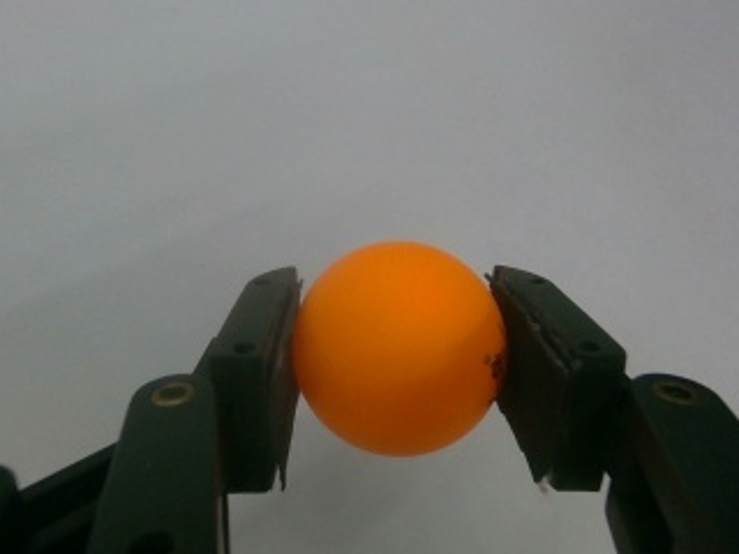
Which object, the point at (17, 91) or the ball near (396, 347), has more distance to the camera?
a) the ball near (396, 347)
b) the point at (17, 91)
b
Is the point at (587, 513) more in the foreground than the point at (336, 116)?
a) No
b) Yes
b
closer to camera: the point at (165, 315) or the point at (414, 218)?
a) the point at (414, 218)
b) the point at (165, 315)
b
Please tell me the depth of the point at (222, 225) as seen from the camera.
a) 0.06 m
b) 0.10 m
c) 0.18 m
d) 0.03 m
c
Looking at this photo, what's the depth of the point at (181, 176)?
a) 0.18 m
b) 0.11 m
a
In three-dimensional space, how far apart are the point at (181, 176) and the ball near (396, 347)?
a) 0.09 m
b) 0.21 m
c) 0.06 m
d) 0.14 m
d
